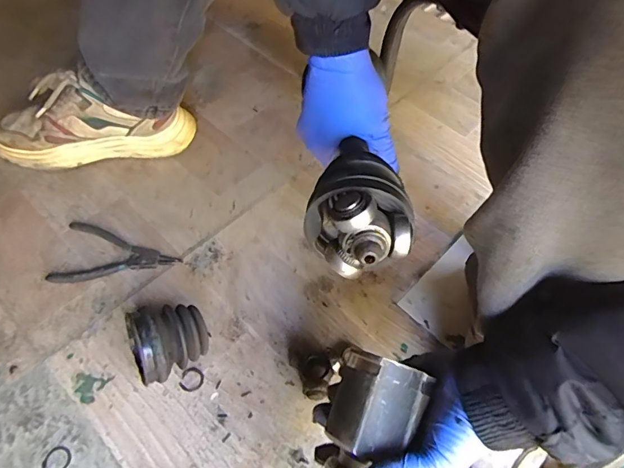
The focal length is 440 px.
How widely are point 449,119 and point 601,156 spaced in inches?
29.90

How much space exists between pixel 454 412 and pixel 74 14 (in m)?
1.09

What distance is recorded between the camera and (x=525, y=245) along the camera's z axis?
0.26m

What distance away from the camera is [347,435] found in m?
0.33

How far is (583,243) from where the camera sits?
23.7 centimetres

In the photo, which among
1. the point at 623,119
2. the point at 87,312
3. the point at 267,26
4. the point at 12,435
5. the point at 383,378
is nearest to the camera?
the point at 623,119

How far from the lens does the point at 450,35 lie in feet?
3.08

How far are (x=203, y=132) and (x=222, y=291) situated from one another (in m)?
0.30

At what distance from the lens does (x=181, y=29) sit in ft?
1.75

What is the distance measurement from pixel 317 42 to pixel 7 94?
0.80 metres

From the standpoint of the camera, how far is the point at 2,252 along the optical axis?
23.76 inches

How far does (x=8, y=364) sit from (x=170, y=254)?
0.23 m

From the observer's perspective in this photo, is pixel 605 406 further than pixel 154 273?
No

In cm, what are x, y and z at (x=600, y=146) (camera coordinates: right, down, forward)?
(11.6, -3.5, 17.7)

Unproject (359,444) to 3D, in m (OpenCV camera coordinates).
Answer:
(0.035, 0.156, 0.326)

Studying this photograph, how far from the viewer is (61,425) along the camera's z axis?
0.49m

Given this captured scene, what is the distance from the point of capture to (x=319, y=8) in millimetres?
356

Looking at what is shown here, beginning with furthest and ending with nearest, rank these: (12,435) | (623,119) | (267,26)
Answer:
1. (267,26)
2. (12,435)
3. (623,119)

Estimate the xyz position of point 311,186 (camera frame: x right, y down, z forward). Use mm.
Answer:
(-1, -76, 707)

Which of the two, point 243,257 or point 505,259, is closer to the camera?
point 505,259

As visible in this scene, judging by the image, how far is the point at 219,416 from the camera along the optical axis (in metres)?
0.49

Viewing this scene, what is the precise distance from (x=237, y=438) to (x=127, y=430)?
0.12 metres

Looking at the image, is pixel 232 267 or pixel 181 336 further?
pixel 232 267
